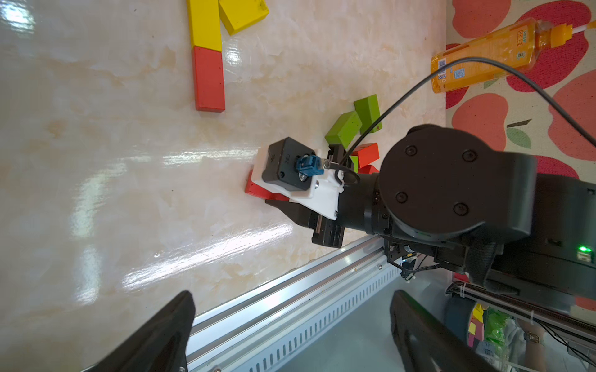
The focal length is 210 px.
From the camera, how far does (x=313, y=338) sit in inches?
13.88

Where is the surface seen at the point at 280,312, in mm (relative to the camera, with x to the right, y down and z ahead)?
(-21, 183, 314)

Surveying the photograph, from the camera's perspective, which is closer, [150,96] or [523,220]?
[523,220]

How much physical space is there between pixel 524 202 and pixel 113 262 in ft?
0.992

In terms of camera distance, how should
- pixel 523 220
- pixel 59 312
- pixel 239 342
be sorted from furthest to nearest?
pixel 239 342
pixel 59 312
pixel 523 220

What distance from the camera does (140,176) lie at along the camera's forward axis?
0.205 metres

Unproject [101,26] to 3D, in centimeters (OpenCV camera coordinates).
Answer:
(-17.1, -13.0, 18.4)

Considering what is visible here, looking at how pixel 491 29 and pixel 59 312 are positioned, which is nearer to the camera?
pixel 59 312

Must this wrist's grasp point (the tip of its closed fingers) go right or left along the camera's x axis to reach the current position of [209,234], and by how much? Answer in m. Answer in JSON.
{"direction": "left", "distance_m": 0.101}

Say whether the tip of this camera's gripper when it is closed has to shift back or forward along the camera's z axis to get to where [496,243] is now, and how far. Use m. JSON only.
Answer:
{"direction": "forward", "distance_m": 0.019}

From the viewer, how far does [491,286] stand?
121 mm

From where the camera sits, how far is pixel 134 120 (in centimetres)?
20.1

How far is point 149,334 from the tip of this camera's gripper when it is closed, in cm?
5.5

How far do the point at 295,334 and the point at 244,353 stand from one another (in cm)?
8.4

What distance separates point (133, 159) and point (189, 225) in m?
0.084

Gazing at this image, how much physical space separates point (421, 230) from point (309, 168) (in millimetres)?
74

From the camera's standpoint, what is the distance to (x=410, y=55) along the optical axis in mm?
481

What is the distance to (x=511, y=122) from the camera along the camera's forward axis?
0.595 m

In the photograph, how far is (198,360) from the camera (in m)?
0.247

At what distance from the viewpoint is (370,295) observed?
441 millimetres

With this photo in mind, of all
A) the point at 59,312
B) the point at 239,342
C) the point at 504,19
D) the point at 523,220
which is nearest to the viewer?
the point at 523,220

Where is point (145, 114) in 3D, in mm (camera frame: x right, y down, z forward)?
(-147, -63, 205)

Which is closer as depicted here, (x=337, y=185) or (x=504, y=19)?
(x=337, y=185)

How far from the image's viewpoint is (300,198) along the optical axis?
0.167 m

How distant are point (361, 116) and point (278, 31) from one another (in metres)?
0.190

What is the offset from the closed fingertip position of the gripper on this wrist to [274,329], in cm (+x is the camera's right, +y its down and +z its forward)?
(-3.0, 15.3, 21.3)

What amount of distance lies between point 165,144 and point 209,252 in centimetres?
12.4
